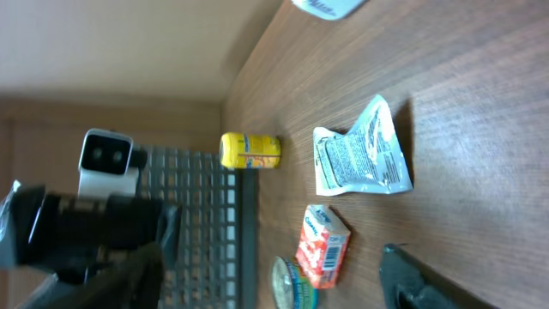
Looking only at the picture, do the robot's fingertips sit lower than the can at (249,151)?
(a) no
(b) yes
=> (b)
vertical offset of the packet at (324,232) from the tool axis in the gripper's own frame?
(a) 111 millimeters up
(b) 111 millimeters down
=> (b)
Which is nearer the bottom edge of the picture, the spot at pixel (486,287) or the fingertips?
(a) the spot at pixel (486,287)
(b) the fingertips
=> (a)
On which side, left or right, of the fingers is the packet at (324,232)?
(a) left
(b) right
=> (b)
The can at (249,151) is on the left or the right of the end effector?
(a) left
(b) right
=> (a)
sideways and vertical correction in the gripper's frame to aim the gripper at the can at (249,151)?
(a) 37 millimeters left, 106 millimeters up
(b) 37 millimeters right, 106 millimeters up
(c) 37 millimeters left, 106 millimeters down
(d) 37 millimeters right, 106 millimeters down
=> (c)
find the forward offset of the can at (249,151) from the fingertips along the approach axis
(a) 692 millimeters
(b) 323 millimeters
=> (b)
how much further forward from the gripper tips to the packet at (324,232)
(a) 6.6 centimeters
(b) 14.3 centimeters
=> (b)
